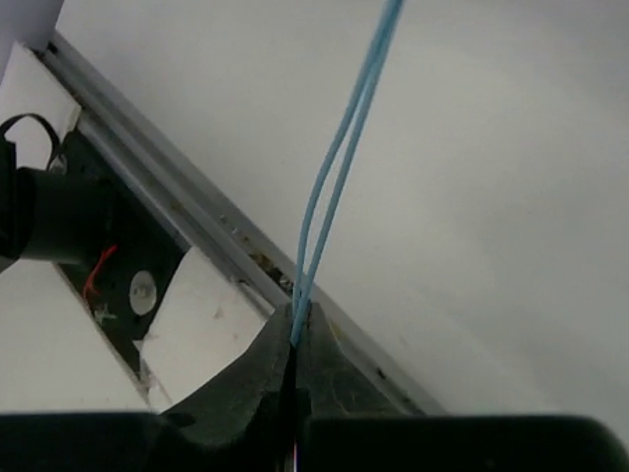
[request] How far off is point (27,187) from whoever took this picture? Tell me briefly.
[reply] Looks like 35.1 centimetres.
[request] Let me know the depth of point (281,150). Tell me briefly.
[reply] Close to 30.4 centimetres.
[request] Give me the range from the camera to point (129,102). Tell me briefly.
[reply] It's roughly 41.8 centimetres from the lens.
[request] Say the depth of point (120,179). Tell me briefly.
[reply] I'd estimate 40.5 centimetres.
